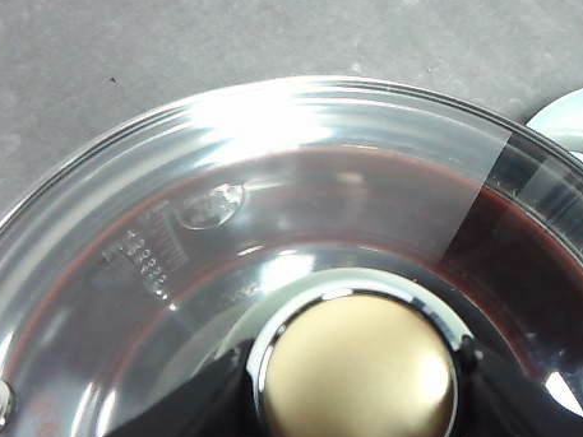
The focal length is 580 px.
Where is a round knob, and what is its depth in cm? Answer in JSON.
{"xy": [360, 393], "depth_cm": 10.6}
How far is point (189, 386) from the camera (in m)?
0.105
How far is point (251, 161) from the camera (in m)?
0.218
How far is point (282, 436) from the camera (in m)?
0.105
